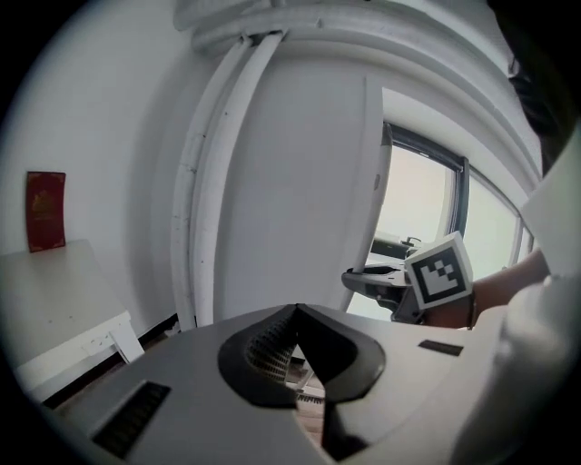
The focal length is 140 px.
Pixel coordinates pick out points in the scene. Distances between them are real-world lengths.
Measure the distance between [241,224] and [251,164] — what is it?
31.0cm

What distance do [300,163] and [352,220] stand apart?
345mm

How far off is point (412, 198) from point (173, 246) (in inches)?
56.74

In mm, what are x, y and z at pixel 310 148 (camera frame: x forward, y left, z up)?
(569, -83, 392)

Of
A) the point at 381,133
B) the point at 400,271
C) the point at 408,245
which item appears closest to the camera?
the point at 400,271

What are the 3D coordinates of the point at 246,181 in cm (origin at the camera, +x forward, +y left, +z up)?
(64.9, 23.0, 26.5)

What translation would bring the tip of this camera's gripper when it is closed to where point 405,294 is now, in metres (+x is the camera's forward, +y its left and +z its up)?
(0.026, -0.135, -0.024)

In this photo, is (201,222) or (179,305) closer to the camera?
(201,222)

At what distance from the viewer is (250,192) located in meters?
0.65

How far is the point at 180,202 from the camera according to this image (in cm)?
46.2

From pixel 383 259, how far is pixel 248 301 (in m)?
0.91

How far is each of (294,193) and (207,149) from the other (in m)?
0.41

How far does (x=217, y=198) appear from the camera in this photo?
0.47m

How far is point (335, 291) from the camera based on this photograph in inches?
24.51

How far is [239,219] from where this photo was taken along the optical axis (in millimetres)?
683

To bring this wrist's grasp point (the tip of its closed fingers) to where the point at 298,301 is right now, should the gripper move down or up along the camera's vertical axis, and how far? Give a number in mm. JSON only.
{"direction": "down", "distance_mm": 300}

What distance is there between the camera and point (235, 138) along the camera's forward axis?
0.46m

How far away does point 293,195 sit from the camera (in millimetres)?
613

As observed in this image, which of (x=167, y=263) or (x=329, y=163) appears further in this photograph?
(x=167, y=263)

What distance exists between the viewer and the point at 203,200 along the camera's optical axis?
1.465 ft

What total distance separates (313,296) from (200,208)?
643mm

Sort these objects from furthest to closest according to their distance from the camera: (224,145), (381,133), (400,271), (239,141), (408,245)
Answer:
(408,245), (239,141), (381,133), (224,145), (400,271)

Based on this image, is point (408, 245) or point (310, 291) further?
point (408, 245)

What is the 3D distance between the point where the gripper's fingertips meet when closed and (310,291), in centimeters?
60.0

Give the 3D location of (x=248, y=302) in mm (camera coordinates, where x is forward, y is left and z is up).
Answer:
(736, 256, -409)

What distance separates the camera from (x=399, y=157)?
2.454ft

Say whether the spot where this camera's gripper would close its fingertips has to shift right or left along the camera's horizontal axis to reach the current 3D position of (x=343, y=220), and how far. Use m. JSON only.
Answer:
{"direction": "right", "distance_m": 0.220}
